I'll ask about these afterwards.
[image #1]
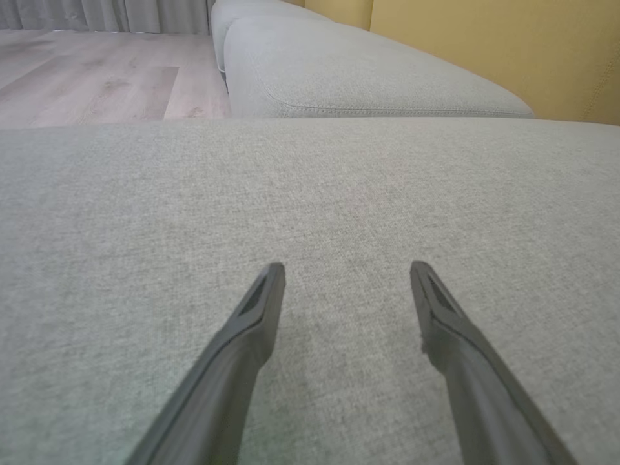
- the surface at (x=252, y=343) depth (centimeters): 7.8
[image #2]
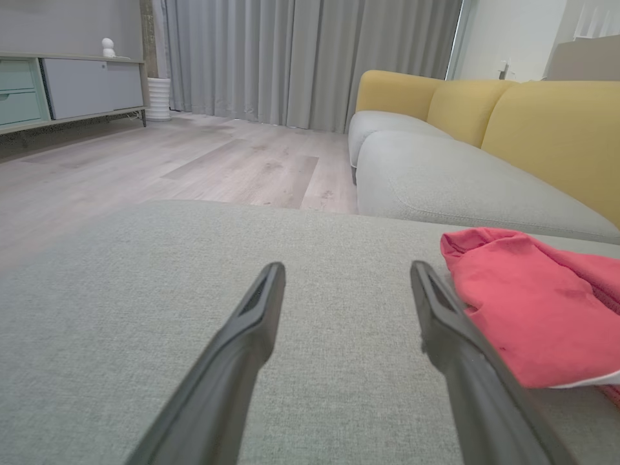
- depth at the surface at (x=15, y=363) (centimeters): 20.5
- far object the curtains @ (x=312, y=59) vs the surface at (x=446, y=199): curtains @ (x=312, y=59)
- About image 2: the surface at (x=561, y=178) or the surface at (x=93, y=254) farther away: surface at (x=561, y=178)
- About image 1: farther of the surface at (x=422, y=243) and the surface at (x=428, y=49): surface at (x=428, y=49)
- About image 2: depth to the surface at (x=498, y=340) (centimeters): 17.5
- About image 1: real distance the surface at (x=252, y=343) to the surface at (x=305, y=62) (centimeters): 60.4
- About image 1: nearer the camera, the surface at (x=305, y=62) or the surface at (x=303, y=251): surface at (x=303, y=251)
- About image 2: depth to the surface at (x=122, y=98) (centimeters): 239.8
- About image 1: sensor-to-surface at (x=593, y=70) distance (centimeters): 52.8
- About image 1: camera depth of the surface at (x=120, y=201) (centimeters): 16.1
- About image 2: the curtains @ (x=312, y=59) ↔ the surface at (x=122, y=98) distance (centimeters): 183.4
